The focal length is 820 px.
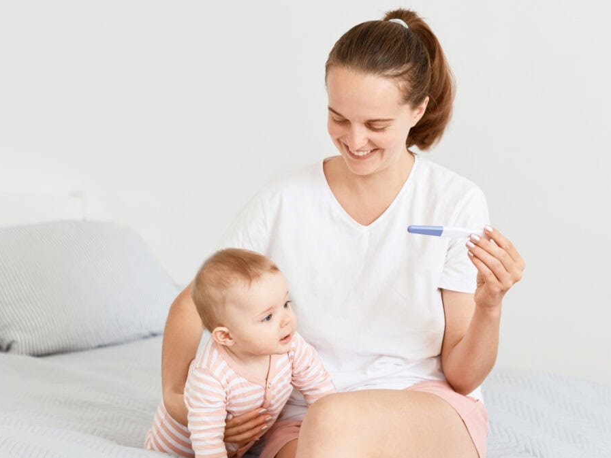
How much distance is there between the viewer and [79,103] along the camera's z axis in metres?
2.99

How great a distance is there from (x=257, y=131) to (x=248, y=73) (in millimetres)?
225

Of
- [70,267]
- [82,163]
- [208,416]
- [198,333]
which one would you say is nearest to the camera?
[208,416]

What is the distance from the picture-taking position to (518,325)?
273cm

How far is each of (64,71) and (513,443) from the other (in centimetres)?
214

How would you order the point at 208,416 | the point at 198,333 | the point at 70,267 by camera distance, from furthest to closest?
the point at 70,267 → the point at 198,333 → the point at 208,416

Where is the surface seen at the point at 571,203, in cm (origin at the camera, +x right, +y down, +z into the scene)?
(83, -8, 257)

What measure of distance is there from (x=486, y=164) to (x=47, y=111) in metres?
1.55

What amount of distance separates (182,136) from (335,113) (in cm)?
189

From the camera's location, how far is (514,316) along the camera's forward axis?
108 inches

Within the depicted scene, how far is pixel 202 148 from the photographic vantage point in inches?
125

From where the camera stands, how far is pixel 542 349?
269cm

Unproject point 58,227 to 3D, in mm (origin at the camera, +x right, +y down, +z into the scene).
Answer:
(-773, -4, 2554)

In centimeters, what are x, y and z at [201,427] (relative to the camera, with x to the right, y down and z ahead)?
(-15, 30, 122)

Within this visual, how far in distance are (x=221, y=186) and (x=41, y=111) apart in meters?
0.72

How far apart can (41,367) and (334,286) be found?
99 cm

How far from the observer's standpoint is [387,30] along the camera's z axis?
1.38 m

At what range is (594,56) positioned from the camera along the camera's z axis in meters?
2.49

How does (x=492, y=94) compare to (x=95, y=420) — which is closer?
(x=95, y=420)

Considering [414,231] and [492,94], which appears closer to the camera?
[414,231]

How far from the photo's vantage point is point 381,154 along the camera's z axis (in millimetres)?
1375

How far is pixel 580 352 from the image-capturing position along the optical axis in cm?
262

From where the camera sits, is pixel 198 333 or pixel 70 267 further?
pixel 70 267
